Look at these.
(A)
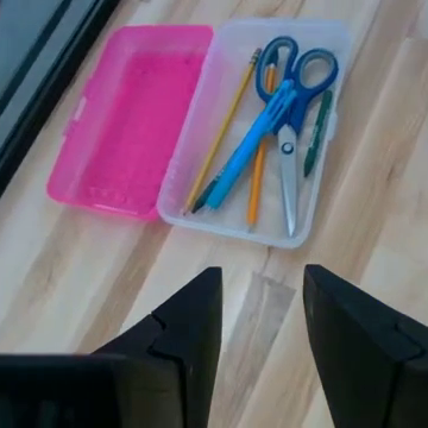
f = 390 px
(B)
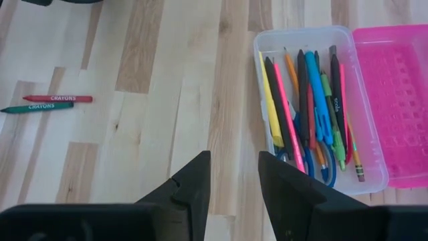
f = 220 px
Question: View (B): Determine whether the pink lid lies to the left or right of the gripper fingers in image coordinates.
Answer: right

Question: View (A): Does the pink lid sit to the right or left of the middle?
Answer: left

